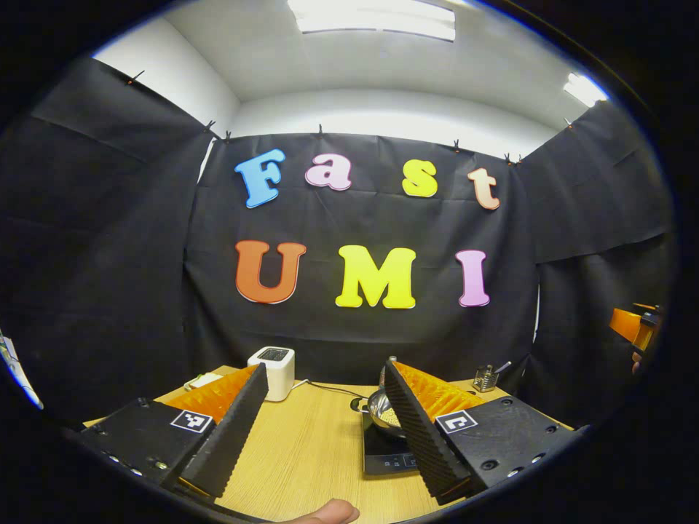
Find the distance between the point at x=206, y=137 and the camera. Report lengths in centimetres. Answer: The camera is 98.8 cm from the point at x=206, y=137.
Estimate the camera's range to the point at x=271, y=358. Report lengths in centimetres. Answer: About 63.5 cm.
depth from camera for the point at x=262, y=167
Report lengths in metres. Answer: I'd estimate 1.029 m.
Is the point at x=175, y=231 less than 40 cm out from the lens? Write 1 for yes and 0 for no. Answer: 0
